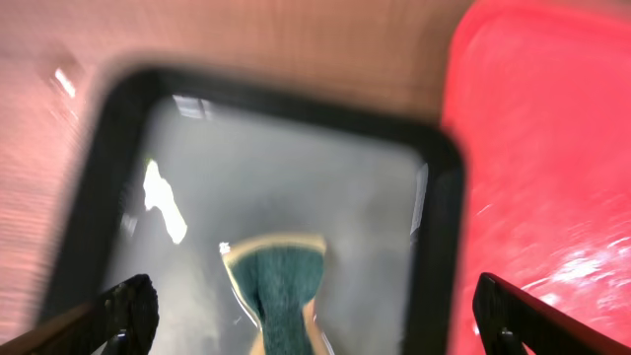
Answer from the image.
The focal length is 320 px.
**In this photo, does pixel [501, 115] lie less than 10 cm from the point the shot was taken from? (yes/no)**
no

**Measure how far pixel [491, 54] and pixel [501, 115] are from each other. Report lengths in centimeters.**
4.4

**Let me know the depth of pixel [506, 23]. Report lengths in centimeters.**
22.4

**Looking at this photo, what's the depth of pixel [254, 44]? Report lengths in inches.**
8.2

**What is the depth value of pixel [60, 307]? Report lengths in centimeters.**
14.8

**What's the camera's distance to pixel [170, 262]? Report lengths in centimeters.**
18.0

